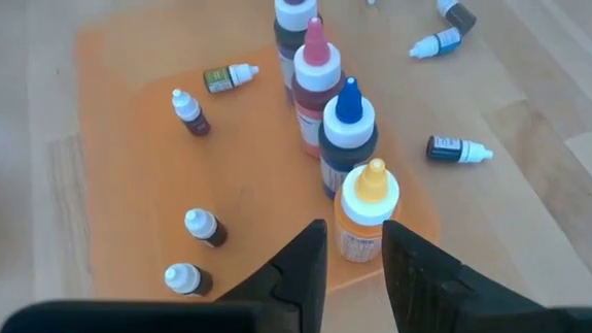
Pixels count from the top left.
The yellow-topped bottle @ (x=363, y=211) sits 2 in from the gripper's fingertips.
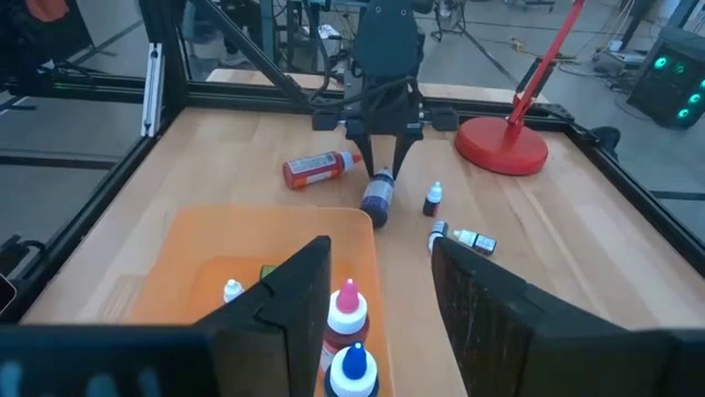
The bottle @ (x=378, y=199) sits 13 in from the gripper's fingertips.
